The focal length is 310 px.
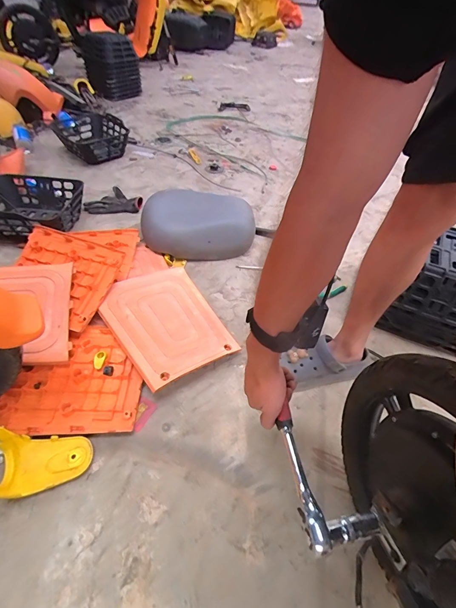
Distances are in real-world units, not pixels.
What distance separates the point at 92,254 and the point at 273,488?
2.277ft

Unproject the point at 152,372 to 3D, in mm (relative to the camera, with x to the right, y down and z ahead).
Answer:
(-159, 146, 665)

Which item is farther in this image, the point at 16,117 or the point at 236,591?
the point at 16,117

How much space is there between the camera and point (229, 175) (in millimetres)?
1468

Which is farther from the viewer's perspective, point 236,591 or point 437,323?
point 437,323

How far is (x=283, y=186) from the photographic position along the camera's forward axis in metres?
1.343

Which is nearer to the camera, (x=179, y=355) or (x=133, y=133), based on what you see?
(x=179, y=355)

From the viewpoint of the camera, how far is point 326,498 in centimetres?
57.2

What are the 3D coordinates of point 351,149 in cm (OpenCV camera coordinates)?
(9.1, -11.3, 23.1)

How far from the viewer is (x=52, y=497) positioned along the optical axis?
0.554 meters

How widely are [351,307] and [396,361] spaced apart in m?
0.210

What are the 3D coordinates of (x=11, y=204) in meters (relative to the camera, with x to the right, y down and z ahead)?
(-0.766, -0.353, 1.109)

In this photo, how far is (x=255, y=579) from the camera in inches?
19.40

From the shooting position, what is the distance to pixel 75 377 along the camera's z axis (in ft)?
2.254

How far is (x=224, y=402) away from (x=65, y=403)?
1.085ft

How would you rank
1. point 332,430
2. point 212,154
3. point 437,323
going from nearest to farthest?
point 332,430 < point 437,323 < point 212,154

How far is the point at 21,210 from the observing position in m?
1.131

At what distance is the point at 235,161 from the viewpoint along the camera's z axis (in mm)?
1561

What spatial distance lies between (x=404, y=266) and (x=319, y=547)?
450 mm

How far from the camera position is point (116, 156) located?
151.9 cm

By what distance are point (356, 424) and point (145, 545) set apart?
0.401 m

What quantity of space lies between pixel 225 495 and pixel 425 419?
0.366m

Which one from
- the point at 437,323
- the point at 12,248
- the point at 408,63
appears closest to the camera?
the point at 408,63
